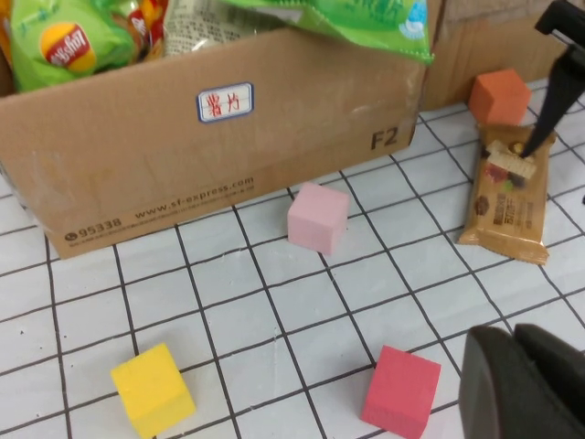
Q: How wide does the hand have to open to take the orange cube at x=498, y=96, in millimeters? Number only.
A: 52
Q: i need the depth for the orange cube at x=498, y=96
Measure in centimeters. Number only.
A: 48.2
